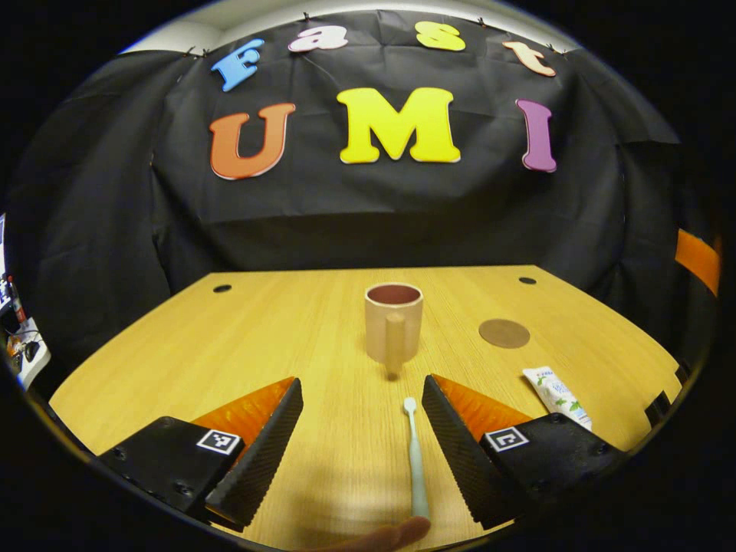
Give me the depth of the spot at x=241, y=248.
(A) 648 mm
(B) 991 mm
(A)
Who's farther from the camera here, the wooden worktop at x=198, y=344 or the white toothbrush at x=415, y=459?
(A) the white toothbrush
(B) the wooden worktop
(B)
Which is nearer to us in this shot, the beige mug at x=394, y=322 or the brown coaster at x=504, y=333?
(A) the beige mug
(B) the brown coaster
(A)
Where along the depth axis is the spot at x=380, y=257, counting from the camera?
(A) 207 mm
(B) 373 mm
(C) 674 mm
(C)
What's the distance from my viewpoint to the spot at x=224, y=343?
(A) 595 mm
(B) 1922 mm
(C) 331 mm
(D) 1069 mm
(C)
